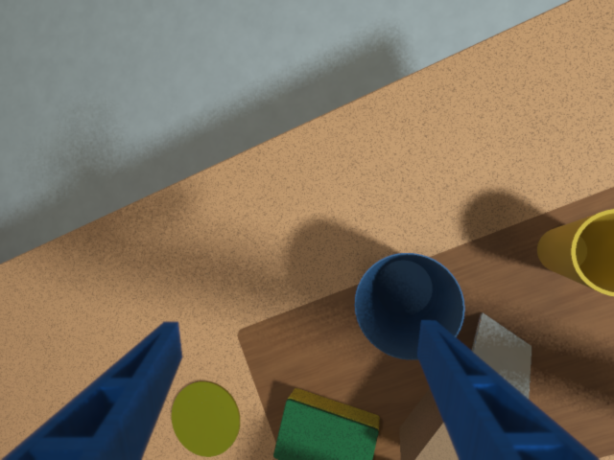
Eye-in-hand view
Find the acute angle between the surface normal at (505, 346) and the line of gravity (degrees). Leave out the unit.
58
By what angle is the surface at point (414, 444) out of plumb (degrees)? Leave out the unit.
0
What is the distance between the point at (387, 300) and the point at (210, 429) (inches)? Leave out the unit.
10.4
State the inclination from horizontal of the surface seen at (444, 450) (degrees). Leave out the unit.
0
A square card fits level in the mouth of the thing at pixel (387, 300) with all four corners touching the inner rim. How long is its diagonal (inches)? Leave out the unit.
3.2
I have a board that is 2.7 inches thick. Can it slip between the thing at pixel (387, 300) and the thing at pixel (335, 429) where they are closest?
yes
